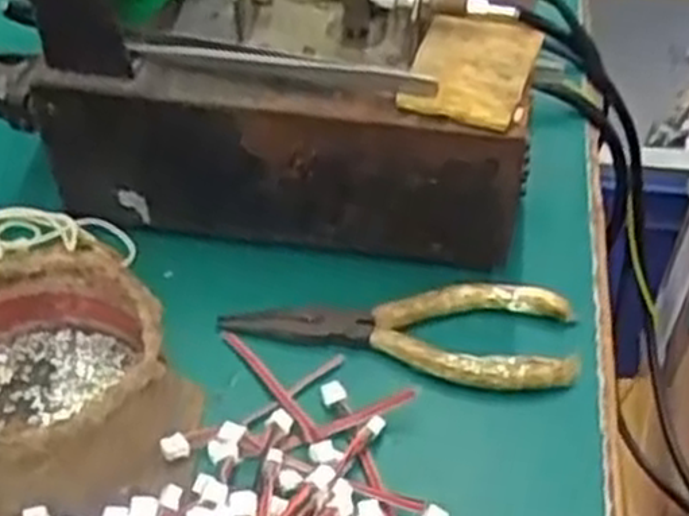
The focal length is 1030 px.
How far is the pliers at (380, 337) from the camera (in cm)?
38.9
